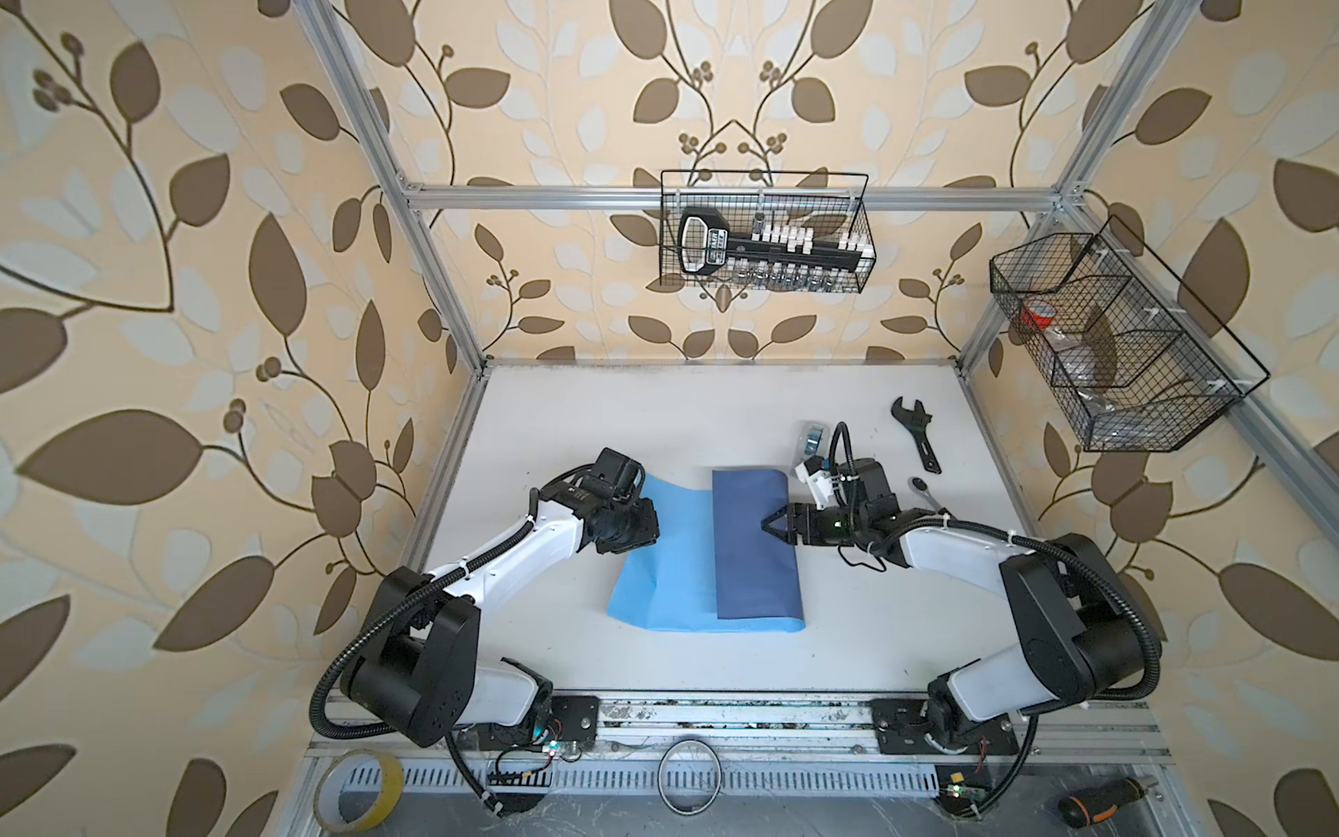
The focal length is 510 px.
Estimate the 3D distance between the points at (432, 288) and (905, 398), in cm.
104.8
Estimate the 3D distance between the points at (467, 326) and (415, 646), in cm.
87.0
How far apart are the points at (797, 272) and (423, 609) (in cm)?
73.9
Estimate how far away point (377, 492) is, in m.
0.894
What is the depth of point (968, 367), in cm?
123.3
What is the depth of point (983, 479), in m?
1.017
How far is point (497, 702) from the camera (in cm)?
57.4
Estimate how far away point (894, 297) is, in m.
1.115
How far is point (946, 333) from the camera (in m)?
1.199
